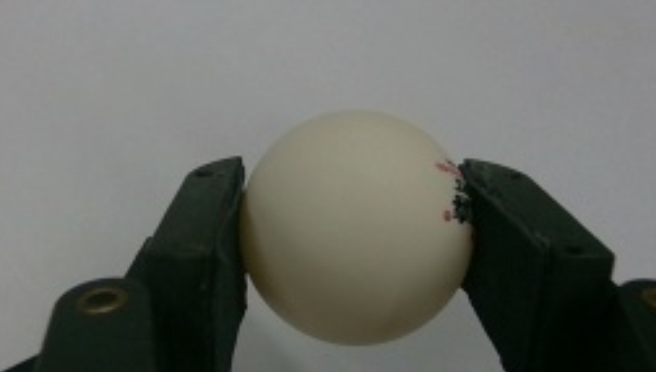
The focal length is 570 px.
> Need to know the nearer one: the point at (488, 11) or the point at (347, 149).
point at (347, 149)
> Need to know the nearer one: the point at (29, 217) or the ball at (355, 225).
ball at (355, 225)
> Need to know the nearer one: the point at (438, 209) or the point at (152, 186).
point at (438, 209)
